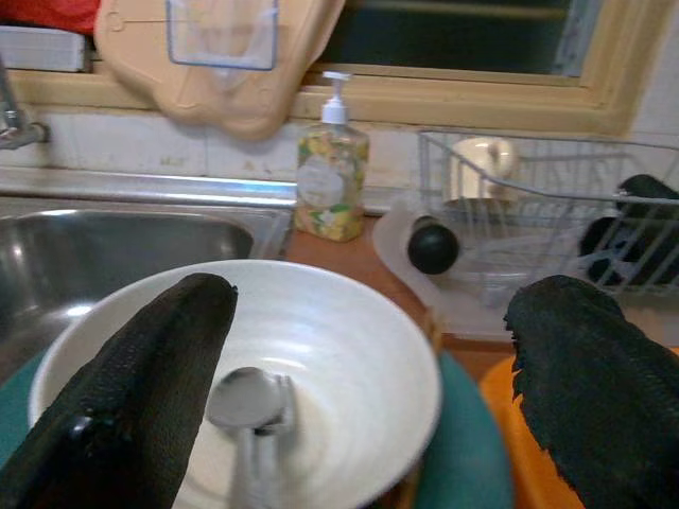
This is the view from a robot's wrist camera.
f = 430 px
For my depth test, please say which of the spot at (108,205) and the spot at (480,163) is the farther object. The spot at (108,205).
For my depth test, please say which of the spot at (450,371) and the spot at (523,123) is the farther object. The spot at (523,123).
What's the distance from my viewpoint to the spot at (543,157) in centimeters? 56.2 centimeters.
